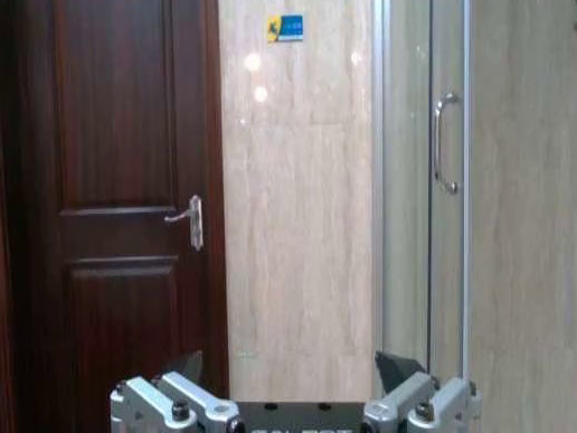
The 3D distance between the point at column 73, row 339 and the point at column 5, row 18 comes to 0.9 meters.
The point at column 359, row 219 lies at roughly 1.3 meters from the camera.
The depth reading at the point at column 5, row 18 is 1.2 meters.
